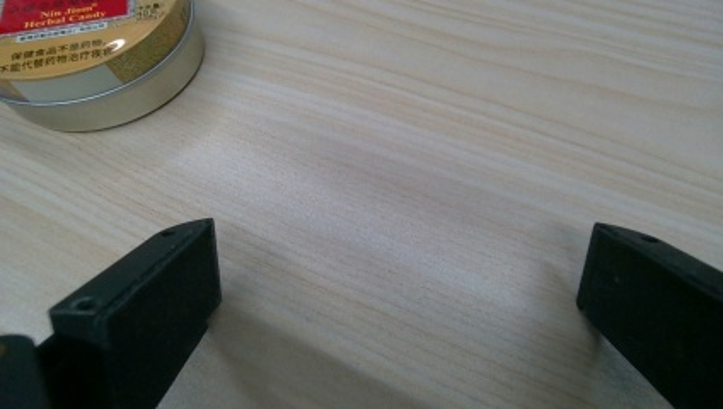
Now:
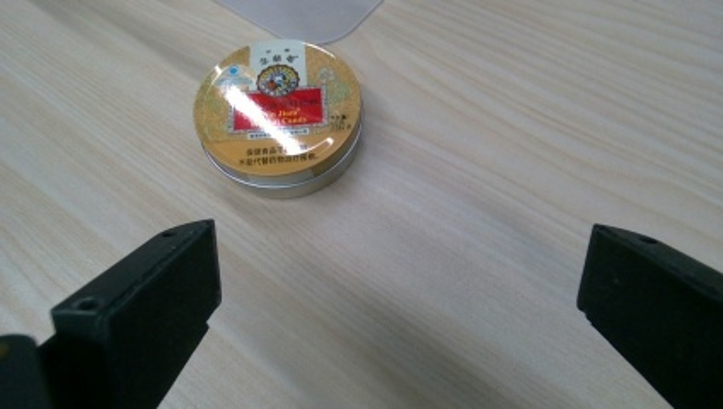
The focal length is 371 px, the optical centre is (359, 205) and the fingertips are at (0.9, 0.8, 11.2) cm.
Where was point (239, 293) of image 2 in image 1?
[25, 256]
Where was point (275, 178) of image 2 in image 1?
[53, 81]
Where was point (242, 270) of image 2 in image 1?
[33, 224]
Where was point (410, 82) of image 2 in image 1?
out of view
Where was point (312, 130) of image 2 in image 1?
[112, 23]
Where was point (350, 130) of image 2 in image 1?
[163, 16]
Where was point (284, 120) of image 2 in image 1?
[73, 18]
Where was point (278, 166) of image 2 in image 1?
[58, 66]
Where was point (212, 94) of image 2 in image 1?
out of view
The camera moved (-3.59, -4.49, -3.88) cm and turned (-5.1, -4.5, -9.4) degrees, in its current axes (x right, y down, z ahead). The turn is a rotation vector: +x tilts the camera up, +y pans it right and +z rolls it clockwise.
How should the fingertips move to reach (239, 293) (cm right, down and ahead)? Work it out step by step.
In image 1: (25, 256)
Lens distortion: small
Without the rotation = (25, 256) rotated by (5.1, 4.5, 9.4) degrees = (74, 171)
Parallax in x = 74 - 239 = -165 px
Pixels from centre = 74 - 359 = -285 px
Depth = (focal length * move right - pixels from centre * move ahead) / parallax = (371 * (-3.59) - (-285) * (-3.88)) / (-165) = (-1331.89 - 1105.8) / (-165) = -2437.69 / (-165) = 14.8 cm
Right of the camera = (x - centre x) * depth / focal length = (239 - 359) * 14.8 / 371 = -4.8 cm
Down from the camera = (y - centre y) * depth / focal length = (293 - 205) * 14.8 / 371 = 3.5 cm
Offset = (right, down, depth) - fingertips = (-4.8, 3.5, 14.8) - (0.9, 0.8, 11.2) = (-5.7, 2.7, 3.6) cm
Between the fingers? no
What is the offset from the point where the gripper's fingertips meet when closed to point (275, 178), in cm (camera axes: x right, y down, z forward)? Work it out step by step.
In image 1: (53, 81)
Lens distortion: small
Without the rotation = (53, 81) rotated by (5.1, 4.5, 9.4) degrees = (114, 6)
Parallax in y = 6 - 178 = -172 px
Pixels from centre = 6 - 205 = -199 px
Depth = (focal length * move down - pixels from centre * move ahead) / parallax = (371 * (-4.49) - (-199) * (-3.88)) / (-172) = (-1665.79 - 772.12) / (-172) = -2437.91 / (-172) = 14.2 cm
Right of the camera = (x - centre x) * depth / focal length = (275 - 359) * 14.2 / 371 = -3.2 cm
Down from the camera = (y - centre y) * depth / focal length = (178 - 205) * 14.2 / 371 = -1.0 cm
Offset = (right, down, depth) - fingertips = (-3.2, -1.0, 14.2) - (0.9, 0.8, 11.2) = (-4.1, -1.8, 3.0) cm
Between the fingers? no
